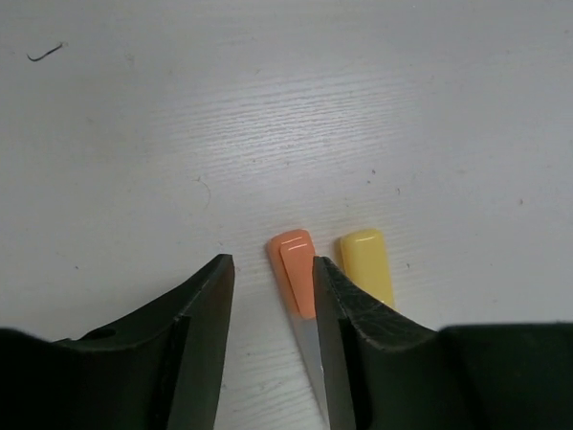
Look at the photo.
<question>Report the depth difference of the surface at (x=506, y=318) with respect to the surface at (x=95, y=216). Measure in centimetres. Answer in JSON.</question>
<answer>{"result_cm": 4.4}</answer>
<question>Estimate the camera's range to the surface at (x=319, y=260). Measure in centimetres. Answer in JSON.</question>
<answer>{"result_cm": 13.3}</answer>
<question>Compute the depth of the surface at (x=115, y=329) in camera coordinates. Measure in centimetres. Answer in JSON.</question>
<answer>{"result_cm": 7.6}</answer>
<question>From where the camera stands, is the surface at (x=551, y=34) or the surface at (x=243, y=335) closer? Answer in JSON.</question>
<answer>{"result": "surface at (x=243, y=335)"}</answer>
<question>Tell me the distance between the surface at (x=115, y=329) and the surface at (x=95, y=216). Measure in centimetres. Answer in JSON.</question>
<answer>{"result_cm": 12.9}</answer>
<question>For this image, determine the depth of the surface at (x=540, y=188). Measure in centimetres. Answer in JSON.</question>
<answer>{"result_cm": 23.8}</answer>
